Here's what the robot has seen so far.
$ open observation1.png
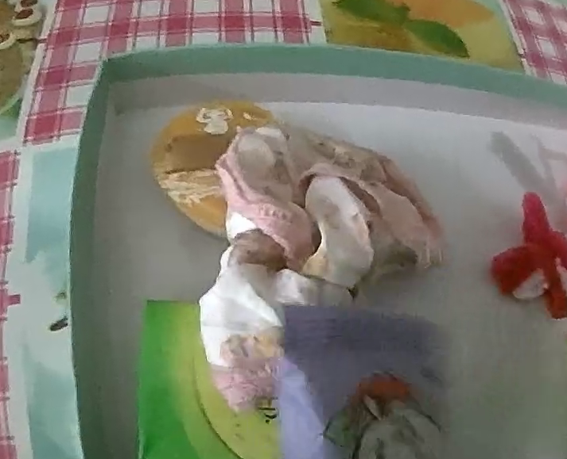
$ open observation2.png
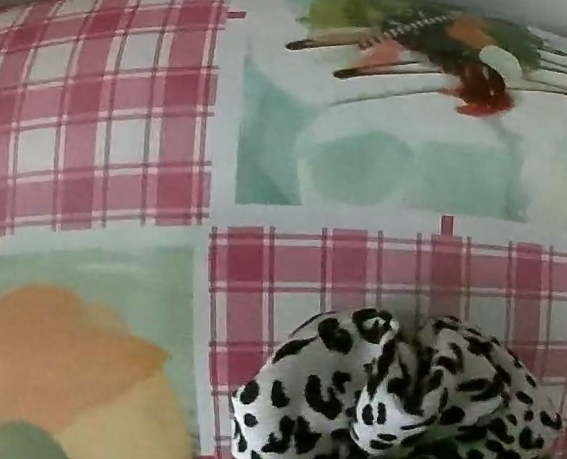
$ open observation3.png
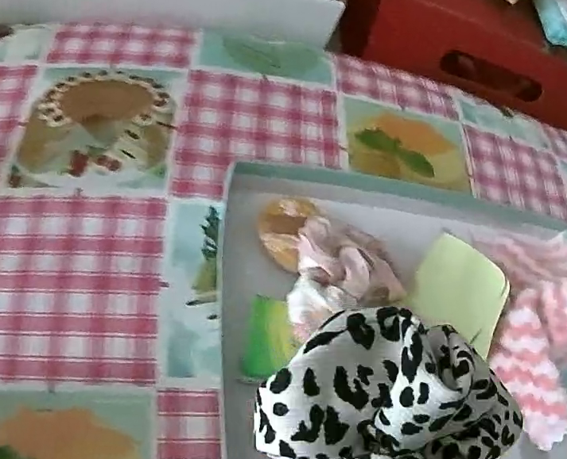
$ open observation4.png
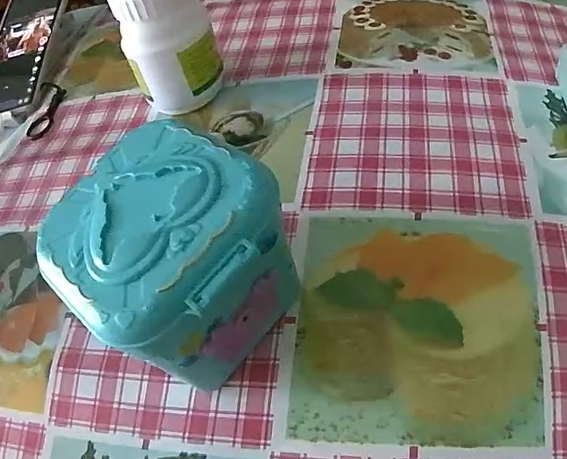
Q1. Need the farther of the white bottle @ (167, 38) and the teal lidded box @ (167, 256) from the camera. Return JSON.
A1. {"estimate": "white bottle"}

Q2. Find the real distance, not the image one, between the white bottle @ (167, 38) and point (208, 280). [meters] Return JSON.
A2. {"estimate_m": 0.191}

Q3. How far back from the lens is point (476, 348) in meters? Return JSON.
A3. {"estimate_m": 0.197}

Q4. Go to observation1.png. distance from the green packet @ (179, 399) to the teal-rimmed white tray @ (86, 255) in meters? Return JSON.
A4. {"estimate_m": 0.053}

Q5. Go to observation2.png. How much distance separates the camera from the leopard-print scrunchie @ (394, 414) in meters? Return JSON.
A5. {"estimate_m": 0.089}

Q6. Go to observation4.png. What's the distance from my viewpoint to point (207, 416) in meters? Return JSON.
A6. {"estimate_m": 0.206}

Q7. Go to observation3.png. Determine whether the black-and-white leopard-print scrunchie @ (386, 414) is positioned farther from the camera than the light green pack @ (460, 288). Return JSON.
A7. {"estimate": false}

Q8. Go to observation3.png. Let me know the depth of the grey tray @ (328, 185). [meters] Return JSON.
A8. {"estimate_m": 0.331}

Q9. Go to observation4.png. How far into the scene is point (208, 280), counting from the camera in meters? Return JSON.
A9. {"estimate_m": 0.152}

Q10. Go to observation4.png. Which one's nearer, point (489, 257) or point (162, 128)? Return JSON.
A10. {"estimate": "point (162, 128)"}

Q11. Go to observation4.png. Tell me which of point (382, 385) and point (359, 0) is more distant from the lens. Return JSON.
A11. {"estimate": "point (359, 0)"}

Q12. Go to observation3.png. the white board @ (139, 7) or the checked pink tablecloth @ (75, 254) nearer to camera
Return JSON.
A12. {"estimate": "checked pink tablecloth"}

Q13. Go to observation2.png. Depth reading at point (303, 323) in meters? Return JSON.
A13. {"estimate_m": 0.109}

